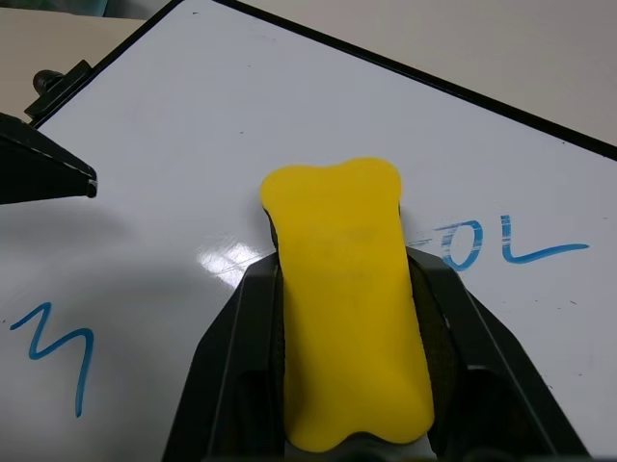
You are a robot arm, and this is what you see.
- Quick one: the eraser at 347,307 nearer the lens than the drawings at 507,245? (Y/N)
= Y
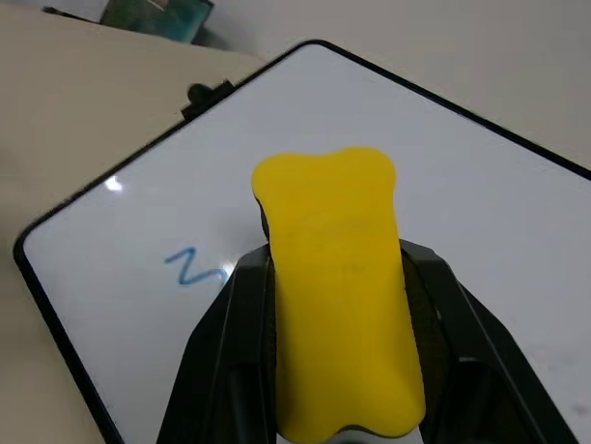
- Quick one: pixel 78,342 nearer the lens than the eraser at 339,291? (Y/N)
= N
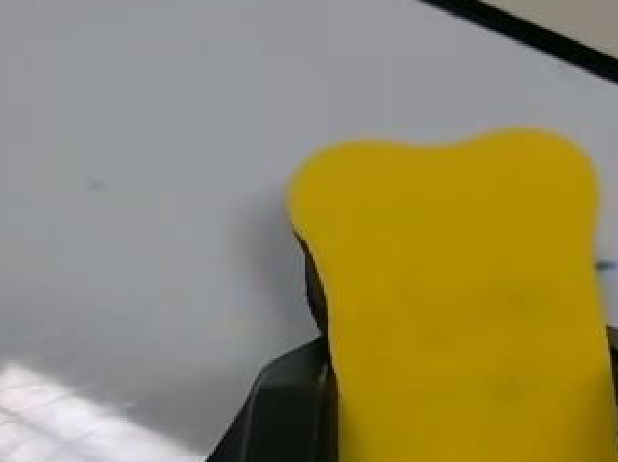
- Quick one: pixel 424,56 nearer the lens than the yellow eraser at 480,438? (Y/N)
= N
